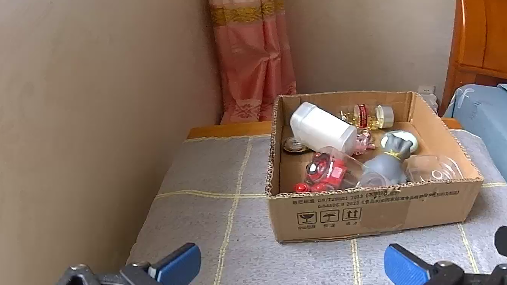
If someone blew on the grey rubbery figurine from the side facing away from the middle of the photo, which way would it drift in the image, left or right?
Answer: Left.
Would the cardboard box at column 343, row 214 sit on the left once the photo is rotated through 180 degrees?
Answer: Yes.
